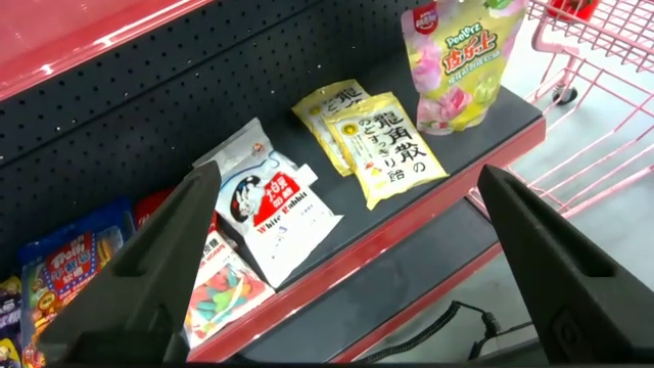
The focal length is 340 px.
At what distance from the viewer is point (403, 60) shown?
638 millimetres

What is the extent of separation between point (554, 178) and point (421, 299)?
580 millimetres

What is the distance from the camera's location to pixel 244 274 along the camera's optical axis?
1.472 ft

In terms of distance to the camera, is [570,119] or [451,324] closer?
[451,324]

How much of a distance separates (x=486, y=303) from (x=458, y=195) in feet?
1.601

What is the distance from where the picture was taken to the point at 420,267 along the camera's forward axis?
0.824 metres

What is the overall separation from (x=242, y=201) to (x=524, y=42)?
1317 millimetres

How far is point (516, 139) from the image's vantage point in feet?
1.723

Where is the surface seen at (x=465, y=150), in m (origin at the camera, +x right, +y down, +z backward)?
(0.216, -0.064, -0.519)

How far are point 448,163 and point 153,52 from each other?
445 millimetres

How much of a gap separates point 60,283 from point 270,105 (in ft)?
1.336

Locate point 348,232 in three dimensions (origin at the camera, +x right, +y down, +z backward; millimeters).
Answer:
(32, 58, -477)

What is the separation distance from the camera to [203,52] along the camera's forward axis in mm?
472

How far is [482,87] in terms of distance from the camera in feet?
1.620

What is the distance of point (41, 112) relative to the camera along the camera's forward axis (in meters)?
0.418

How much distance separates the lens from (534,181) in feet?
3.268

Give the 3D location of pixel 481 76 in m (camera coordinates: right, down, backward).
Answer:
(0.225, -0.168, -0.481)

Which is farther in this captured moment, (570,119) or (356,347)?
(570,119)

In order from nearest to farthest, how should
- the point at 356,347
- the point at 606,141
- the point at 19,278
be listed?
1. the point at 19,278
2. the point at 356,347
3. the point at 606,141

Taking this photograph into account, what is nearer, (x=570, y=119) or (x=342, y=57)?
(x=342, y=57)

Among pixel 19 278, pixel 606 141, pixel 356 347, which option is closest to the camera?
pixel 19 278

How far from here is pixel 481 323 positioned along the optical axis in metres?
0.845
